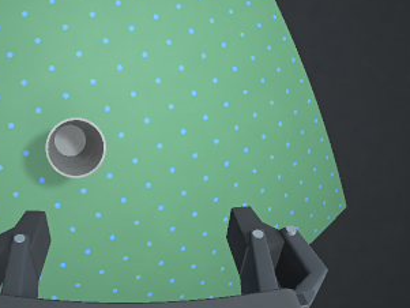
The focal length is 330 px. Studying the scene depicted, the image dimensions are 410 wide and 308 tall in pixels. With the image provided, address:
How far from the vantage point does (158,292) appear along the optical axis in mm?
590

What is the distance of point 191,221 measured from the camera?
597 mm

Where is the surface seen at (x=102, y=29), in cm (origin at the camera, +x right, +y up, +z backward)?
(-15.7, 19.5, -47.3)

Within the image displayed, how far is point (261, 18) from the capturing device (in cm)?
61.2

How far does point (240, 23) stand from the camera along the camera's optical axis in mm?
591

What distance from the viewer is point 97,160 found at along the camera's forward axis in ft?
1.378

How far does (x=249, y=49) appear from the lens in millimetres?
607

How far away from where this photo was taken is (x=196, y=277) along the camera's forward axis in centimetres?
62.4

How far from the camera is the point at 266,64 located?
24.79 inches

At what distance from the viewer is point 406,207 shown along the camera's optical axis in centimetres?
236.3
